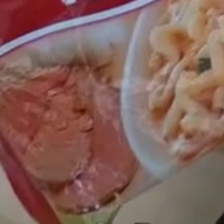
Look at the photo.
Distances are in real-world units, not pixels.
Operator: Compute the norm of the vector from the spot at (76,35) to the spot at (33,134).
Robot: approx. 2.4 cm
Operator: How far does the camera sit from the spot at (143,10)?
Robot: approx. 10.1 cm
Operator: Give me the direct distance from the spot at (118,0) to the spot at (118,126).
Robot: approx. 2.7 cm
Operator: What distance is the spot at (118,126) from the camera at?
Robot: approx. 10.2 cm
